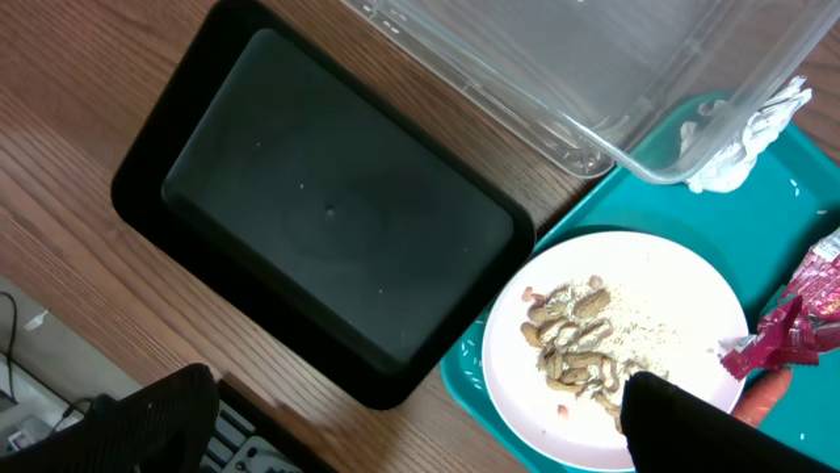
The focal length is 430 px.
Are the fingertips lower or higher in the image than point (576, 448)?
higher

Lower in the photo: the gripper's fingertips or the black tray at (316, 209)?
the gripper's fingertips

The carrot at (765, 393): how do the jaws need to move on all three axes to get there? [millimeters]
right by 250, down by 164, forward by 155

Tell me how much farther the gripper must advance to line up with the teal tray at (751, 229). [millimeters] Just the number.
205

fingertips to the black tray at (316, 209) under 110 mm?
no

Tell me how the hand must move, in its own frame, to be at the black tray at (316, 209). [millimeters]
left by 82, down by 56, forward by 240

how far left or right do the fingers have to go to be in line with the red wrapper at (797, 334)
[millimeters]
right by 259

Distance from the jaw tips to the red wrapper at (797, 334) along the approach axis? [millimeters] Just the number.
162

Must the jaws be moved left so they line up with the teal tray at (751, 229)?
no

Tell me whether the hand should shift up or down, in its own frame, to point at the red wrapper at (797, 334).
down

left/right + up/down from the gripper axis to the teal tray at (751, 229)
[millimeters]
right by 237, down by 56

